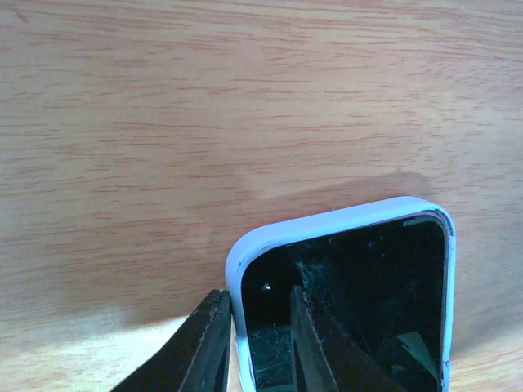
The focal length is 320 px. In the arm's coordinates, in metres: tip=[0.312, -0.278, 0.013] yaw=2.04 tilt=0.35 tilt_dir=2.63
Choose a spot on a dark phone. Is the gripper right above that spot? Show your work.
Dark phone: at (377, 275)
Going straight down, the gripper lands at: (261, 306)
Gap right in the picture ~ 0.038 m
Gap up in the picture ~ 0.006 m
Picture right, in the arm's axes = (cos(yaw), sin(yaw)) = (cos(2.04), sin(2.04)) = (-0.452, 0.892)
Picture up, in the arm's axes = (-sin(yaw), cos(yaw)) = (-0.892, -0.452)
Move = gap right * picture right + gap up * picture up = 0.038 * (-0.452, 0.892) + 0.006 * (-0.892, -0.452) = (-0.023, 0.031) m
Target = tip + move = (0.312, -0.278) + (-0.023, 0.031) = (0.289, -0.247) m
Length of the move = sqrt((-0.023)**2 + 0.031**2) = 0.039 m
Lined up (within 0.02 m)? 0.039 >= 0.02, so no
